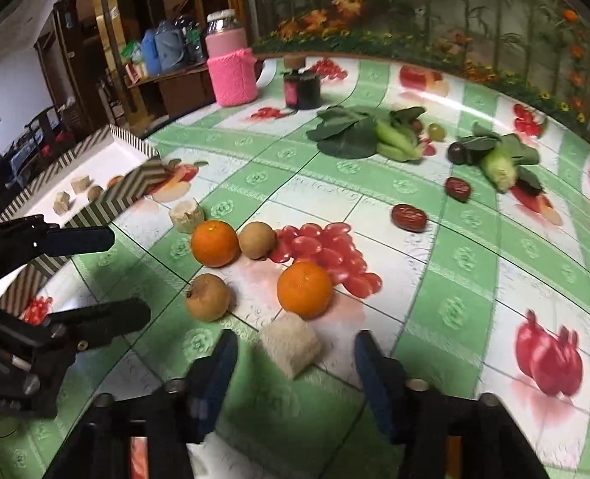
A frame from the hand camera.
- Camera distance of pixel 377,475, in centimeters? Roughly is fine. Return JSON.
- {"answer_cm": 8}
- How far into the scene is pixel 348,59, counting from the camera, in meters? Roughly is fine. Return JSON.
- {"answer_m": 0.40}
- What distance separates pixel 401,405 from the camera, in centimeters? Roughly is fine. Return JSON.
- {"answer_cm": 6}
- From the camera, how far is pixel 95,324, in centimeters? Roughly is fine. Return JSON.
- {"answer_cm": 8}
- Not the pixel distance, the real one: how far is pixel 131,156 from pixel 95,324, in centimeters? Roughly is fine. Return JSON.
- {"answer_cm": 31}
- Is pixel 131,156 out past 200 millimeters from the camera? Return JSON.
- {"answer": true}
